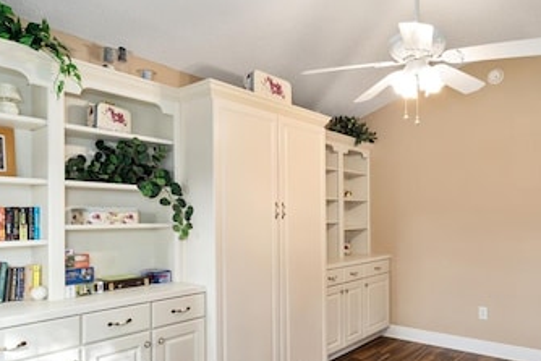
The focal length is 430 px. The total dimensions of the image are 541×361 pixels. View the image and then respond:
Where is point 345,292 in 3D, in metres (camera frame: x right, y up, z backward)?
(0.70, -1.04, -3.84)

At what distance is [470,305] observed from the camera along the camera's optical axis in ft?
13.0

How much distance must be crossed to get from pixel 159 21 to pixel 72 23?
1.59ft

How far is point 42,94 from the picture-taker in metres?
2.42

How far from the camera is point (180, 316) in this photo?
253 cm

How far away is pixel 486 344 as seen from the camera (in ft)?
12.5

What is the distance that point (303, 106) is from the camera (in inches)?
167

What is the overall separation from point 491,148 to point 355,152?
1.32 m

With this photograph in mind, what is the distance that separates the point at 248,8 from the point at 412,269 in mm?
2983

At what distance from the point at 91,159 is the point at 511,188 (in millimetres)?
3472

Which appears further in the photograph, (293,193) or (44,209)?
(293,193)

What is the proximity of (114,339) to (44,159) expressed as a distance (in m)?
1.02

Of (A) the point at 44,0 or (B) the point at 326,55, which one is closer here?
(A) the point at 44,0

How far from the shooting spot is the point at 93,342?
2.14m

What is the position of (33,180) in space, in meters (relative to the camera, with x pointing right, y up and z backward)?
(-1.19, -0.01, -2.28)

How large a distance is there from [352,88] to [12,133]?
9.22 ft

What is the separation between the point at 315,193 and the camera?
11.2 ft

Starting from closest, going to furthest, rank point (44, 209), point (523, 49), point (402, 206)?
point (523, 49)
point (44, 209)
point (402, 206)

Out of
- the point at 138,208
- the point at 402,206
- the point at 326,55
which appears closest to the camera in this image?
the point at 138,208

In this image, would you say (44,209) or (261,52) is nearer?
(44,209)

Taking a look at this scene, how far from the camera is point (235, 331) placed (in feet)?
8.93

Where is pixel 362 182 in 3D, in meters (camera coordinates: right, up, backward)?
(1.02, -0.03, -4.69)

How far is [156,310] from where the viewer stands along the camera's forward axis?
7.94 feet
